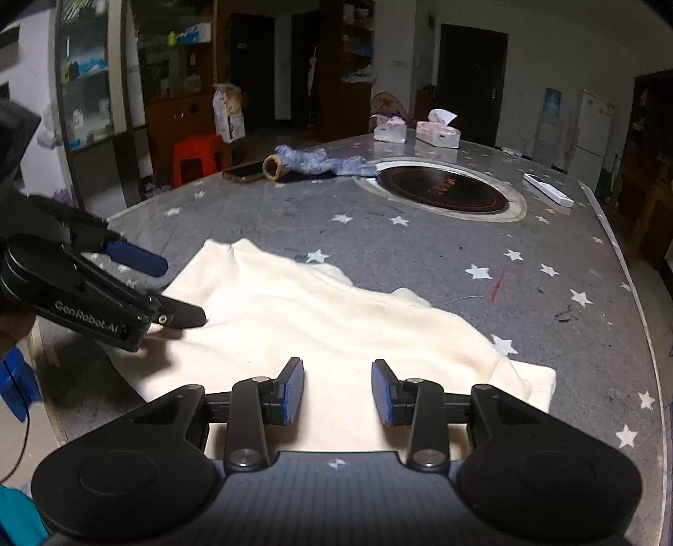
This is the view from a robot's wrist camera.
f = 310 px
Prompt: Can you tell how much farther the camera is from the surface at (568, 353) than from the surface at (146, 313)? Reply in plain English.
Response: 57 mm.

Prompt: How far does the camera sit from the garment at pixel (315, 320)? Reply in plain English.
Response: Roughly 200 mm from the viewpoint.

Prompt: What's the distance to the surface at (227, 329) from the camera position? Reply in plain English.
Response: Estimated at 187 mm.

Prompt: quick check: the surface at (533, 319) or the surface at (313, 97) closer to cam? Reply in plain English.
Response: The closer one is the surface at (533, 319).

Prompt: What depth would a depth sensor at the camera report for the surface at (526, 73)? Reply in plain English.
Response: It's about 3062 mm away.

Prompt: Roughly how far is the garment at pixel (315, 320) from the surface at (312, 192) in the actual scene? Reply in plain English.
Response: About 283 mm apart.

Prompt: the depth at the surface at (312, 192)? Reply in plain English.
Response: Maybe 433 mm.

